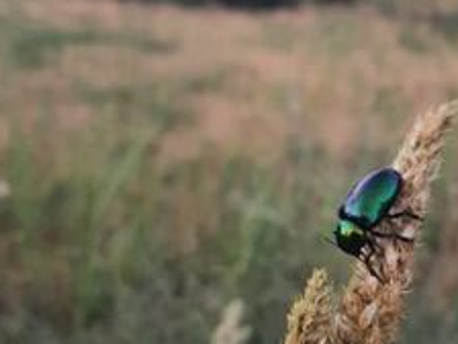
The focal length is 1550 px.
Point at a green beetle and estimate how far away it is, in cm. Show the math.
Pixel: (371, 216)
Endpoints: (354, 256), (389, 166)
Size in the image = sqrt((389 - 354)**2 + (256 - 166)**2) = 97 px
Actual size ~ 1.0 cm
Distance from the camera = focal length * actual size / size in the image = 1550 * 1.0 / 97 = 16.0 cm
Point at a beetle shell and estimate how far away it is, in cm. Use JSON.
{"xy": [373, 197], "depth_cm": 16.4}
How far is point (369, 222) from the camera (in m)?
0.16
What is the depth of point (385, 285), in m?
0.16
